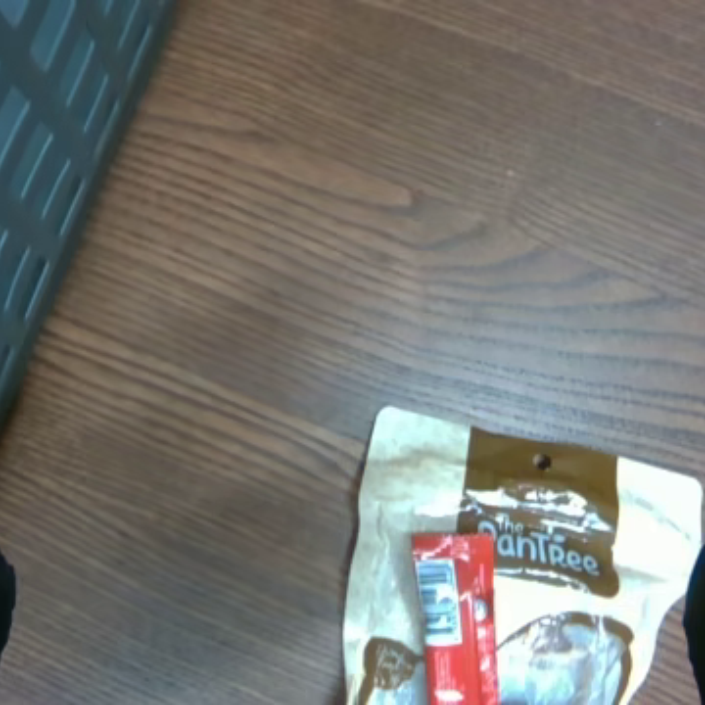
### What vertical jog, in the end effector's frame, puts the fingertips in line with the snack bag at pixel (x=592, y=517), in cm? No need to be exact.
It's 11 centimeters down.

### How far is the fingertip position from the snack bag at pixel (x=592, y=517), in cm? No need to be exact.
Roughly 22 centimeters.

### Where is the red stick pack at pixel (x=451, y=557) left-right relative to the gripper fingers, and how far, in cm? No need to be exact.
5 centimeters to the right or so.

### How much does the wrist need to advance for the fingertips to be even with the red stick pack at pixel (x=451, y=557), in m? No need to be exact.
About 0.13 meters, forward only.

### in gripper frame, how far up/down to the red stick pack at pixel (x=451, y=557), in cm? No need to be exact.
It's 12 centimeters down in the gripper's frame.

